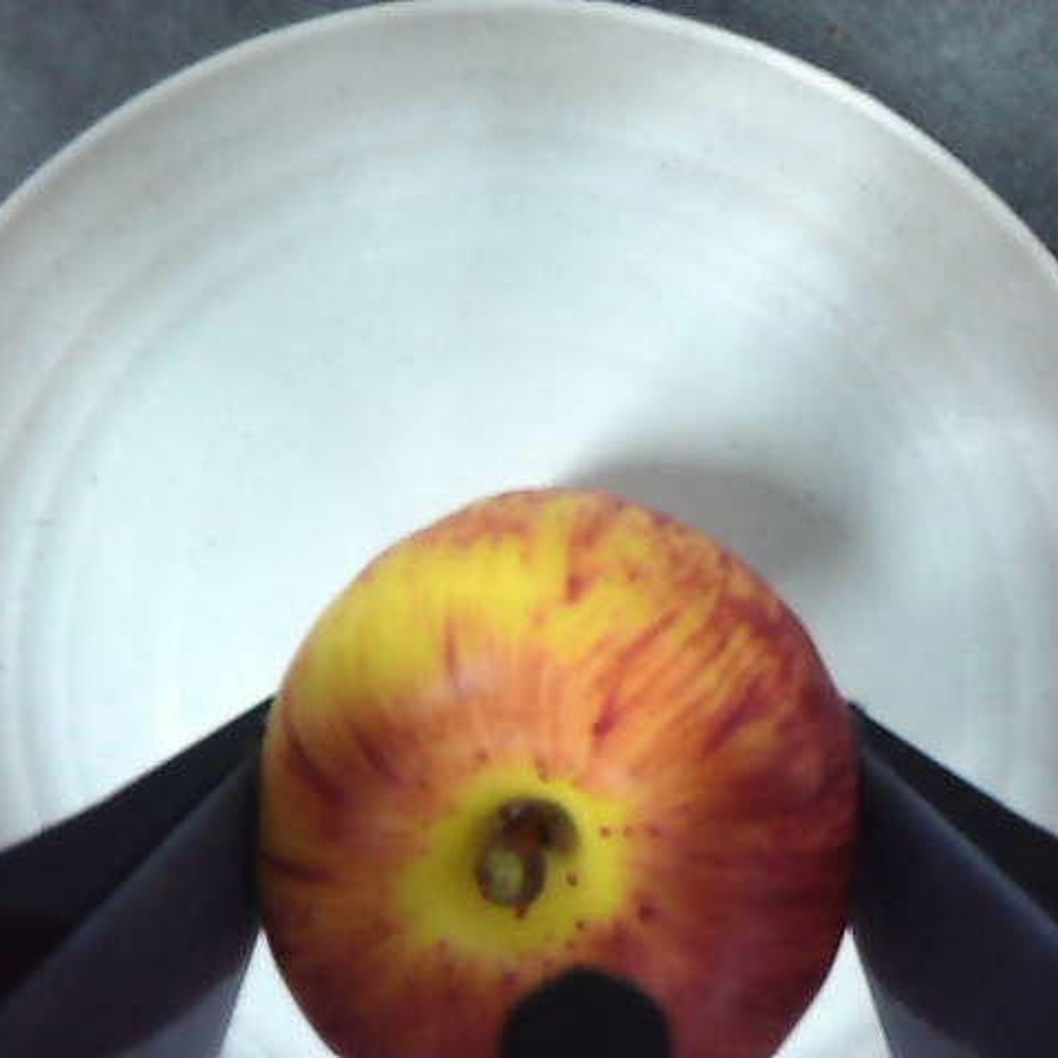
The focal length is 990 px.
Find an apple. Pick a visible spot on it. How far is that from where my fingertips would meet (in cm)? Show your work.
Where the fingertips would meet: at (572, 717), depth ≈ 13.4 cm
Apple: at (558, 750), depth ≈ 9.2 cm
Forward = object depth - fingertip depth = 9.2 - 13.4 = -4.2 cm
Right of the fingertips ≈ -0.1 cm
Down from the fingertips ≈ -0.5 cm
Distance = sqrt(forward^2 + right^2 + down^2) = sqrt((-4.2)^2 + (-0.1)^2 + (-0.5)^2) = 4.2 cm
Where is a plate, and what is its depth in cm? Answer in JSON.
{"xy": [402, 263], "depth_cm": 16.2}
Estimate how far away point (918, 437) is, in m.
0.15
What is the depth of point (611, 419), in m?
0.16
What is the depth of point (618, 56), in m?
0.14
